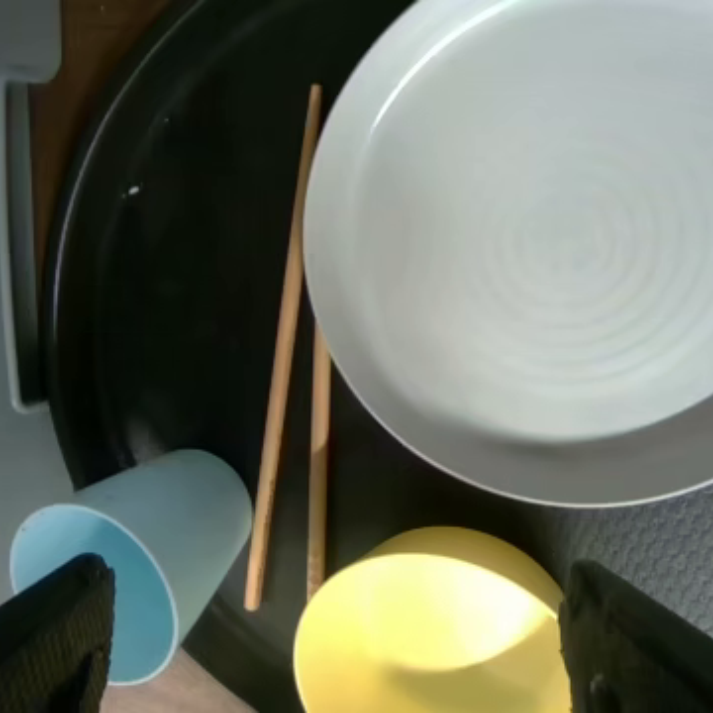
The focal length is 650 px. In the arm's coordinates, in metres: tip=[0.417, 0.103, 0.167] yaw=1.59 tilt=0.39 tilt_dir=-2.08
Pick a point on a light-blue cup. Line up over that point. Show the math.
Light-blue cup: pixel (161, 517)
Where the gripper would land: (479, 350)
Gap right in the picture ≈ -0.107 m
Gap up in the picture ≈ -0.061 m
Picture right, in the arm's axes = (cos(yaw), sin(yaw)) = (cos(1.59), sin(1.59)) = (-0.019, 1.000)
Picture up, in the arm's axes = (-sin(yaw), cos(yaw)) = (-1.000, -0.019)
Move = gap right * picture right + gap up * picture up = -0.107 * (-0.019, 1.000) + (-0.061) * (-1.000, -0.019) = (0.063, -0.106) m
New position = tip + move = (0.417, 0.103) + (0.063, -0.106) = (0.480, -0.003) m
Distance to move = sqrt(0.063^2 + (-0.106)^2) = 0.123 m
Lined up already (within 0.02 m)? 0.123 >= 0.02, so no
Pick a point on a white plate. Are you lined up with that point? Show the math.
White plate: pixel (612, 195)
Where the gripper would land: (479, 350)
Gap right in the picture ≈ 0.042 m
Gap up in the picture ≈ 0.059 m
Picture right, in the arm's axes = (cos(yaw), sin(yaw)) = (cos(1.59), sin(1.59)) = (-0.019, 1.000)
Picture up, in the arm's axes = (-sin(yaw), cos(yaw)) = (-1.000, -0.019)
Move = gap right * picture right + gap up * picture up = 0.042 * (-0.019, 1.000) + 0.059 * (-1.000, -0.019) = (-0.060, 0.041) m
New position = tip + move = (0.417, 0.103) + (-0.060, 0.041) = (0.357, 0.144) m
Distance to move = sqrt((-0.060)^2 + 0.041^2) = 0.073 m
Lined up (within 0.02 m)? 0.073 >= 0.02, so no
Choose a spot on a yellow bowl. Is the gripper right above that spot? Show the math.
Yellow bowl: pixel (428, 626)
Where the gripper would land: (479, 350)
Gap right in the picture ≈ -0.014 m
Gap up in the picture ≈ -0.128 m
Picture right, in the arm's axes = (cos(yaw), sin(yaw)) = (cos(1.59), sin(1.59)) = (-0.019, 1.000)
Picture up, in the arm's axes = (-sin(yaw), cos(yaw)) = (-1.000, -0.019)
Move = gap right * picture right + gap up * picture up = -0.014 * (-0.019, 1.000) + (-0.128) * (-1.000, -0.019) = (0.128, -0.012) m
New position = tip + move = (0.417, 0.103) + (0.128, -0.012) = (0.545, 0.091) m
Distance to move = sqrt(0.128^2 + (-0.012)^2) = 0.129 m
Lined up (within 0.02 m)? 0.129 >= 0.02, so no
